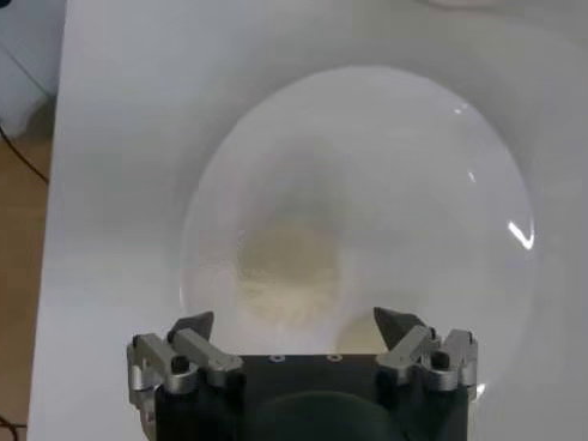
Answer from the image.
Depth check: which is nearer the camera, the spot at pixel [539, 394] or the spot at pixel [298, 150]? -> The spot at pixel [298, 150]
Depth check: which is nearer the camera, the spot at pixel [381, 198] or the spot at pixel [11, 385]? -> The spot at pixel [381, 198]
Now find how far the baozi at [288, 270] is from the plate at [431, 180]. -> 5.8 in
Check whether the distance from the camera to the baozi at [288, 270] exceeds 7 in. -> Yes
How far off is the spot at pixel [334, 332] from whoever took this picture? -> 13.2 in
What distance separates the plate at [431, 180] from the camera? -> 13.7 in
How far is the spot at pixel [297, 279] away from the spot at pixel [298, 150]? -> 4.1 in
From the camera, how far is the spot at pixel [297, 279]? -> 12.7 in
